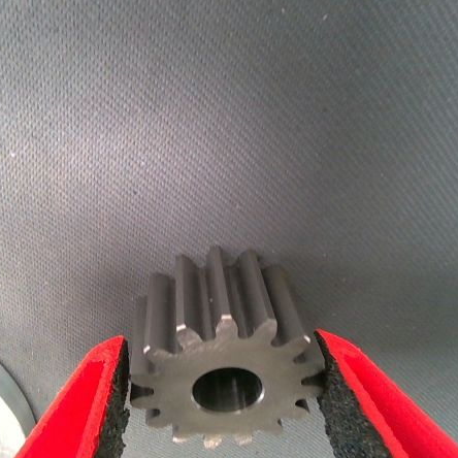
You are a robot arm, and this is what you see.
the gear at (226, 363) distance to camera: 0.08 m
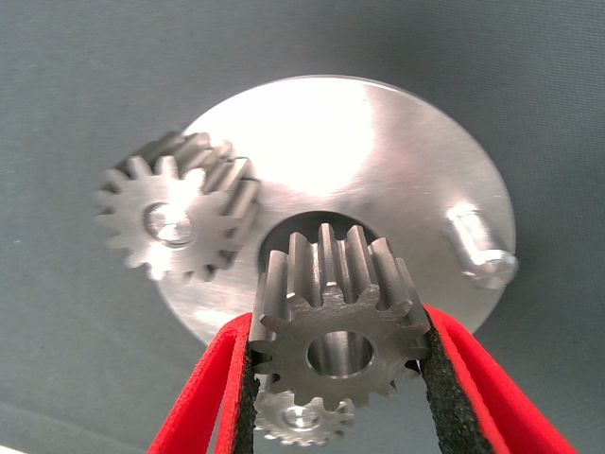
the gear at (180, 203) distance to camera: 0.10 m
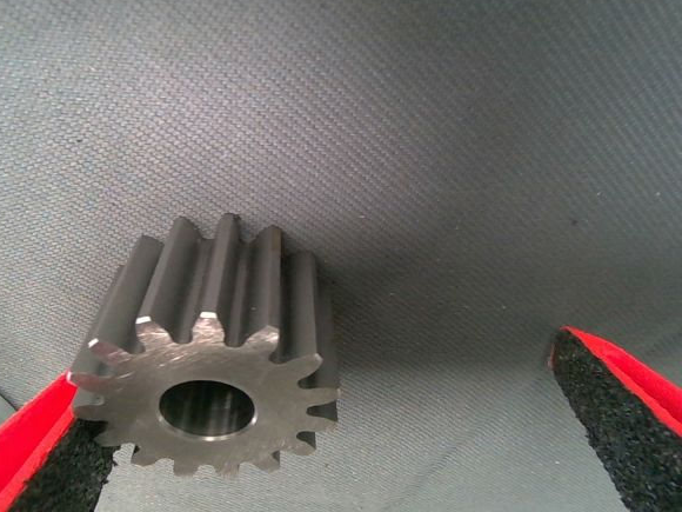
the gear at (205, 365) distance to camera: 0.06 m
